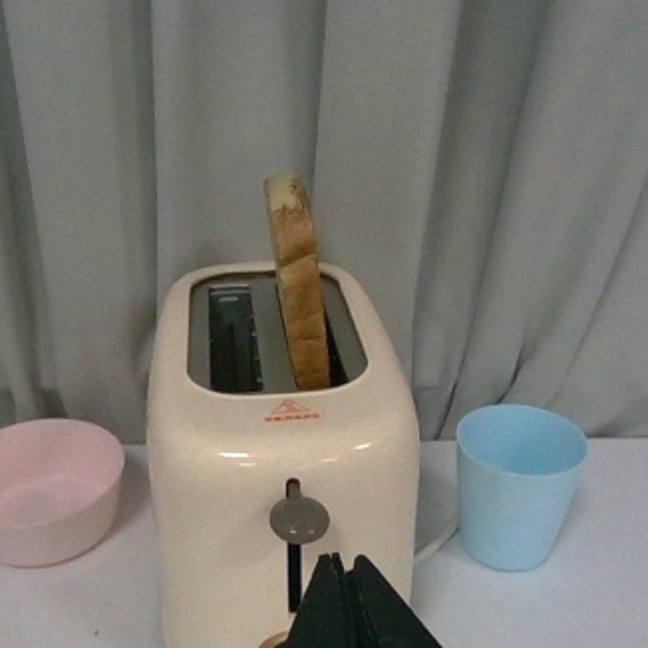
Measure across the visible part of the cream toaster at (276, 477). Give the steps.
True size ≈ 12.4 cm
Endpoints: (149, 489), (418, 464)
Apparent size = sqrt((418 - 149)^2 + (489 - 464)^2) = 270 px
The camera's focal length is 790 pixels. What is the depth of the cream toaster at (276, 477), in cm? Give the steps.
Depth = focal length * true size / apparent size = 790 * 12.4 / 270 = 36.3 cm
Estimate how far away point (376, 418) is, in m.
0.35
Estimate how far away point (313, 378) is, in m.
0.39
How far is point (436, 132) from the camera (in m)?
0.44
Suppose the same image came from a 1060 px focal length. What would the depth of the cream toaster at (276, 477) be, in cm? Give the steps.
Depth = focal length * true size / apparent size = 1060 * 12.4 / 270 = 48.7 cm
